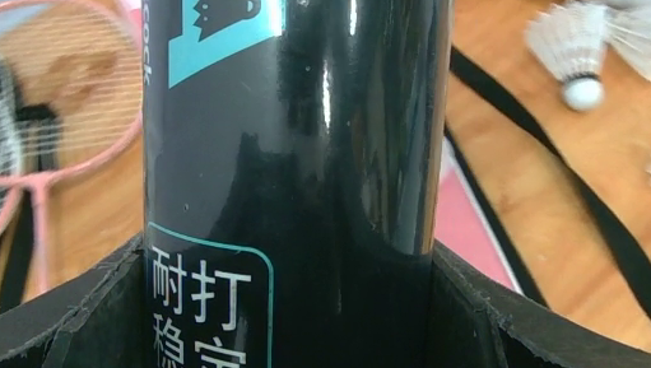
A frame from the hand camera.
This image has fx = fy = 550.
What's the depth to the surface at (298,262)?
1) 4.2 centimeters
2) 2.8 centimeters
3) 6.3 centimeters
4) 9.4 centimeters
4)

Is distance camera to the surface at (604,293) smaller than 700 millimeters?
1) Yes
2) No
1)

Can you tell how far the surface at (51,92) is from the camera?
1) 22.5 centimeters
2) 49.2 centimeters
2)

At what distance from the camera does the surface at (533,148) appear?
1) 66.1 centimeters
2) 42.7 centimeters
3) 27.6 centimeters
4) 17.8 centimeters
2)

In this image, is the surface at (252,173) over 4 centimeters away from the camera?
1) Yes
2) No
1)

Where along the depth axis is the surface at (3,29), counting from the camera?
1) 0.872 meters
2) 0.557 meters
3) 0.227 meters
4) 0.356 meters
2)

